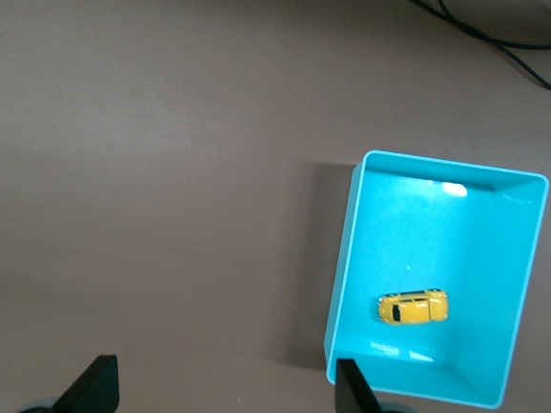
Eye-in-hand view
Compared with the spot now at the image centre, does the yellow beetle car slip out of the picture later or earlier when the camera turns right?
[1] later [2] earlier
[1] later
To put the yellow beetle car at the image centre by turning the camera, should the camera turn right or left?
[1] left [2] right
[2] right
